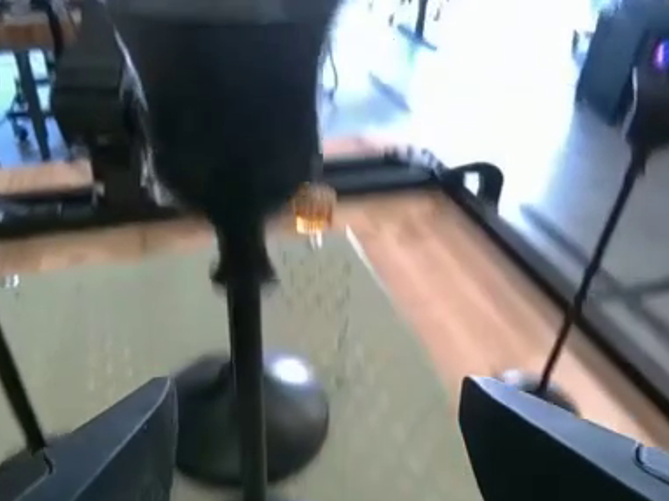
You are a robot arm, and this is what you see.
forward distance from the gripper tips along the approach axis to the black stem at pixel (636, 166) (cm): 19.3
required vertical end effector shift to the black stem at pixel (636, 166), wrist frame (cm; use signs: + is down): -2.4
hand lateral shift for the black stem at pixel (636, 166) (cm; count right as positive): +16.7
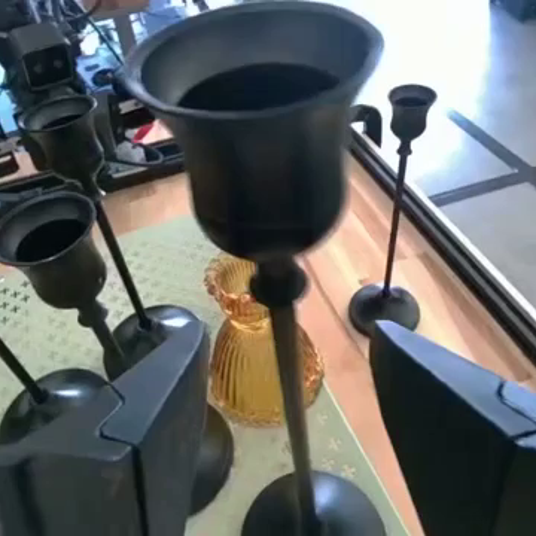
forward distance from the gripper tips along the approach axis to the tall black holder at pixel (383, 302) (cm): 33.8
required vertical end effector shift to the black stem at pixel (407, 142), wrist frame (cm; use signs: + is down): -1.7
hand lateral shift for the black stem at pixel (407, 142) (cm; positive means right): +9.5
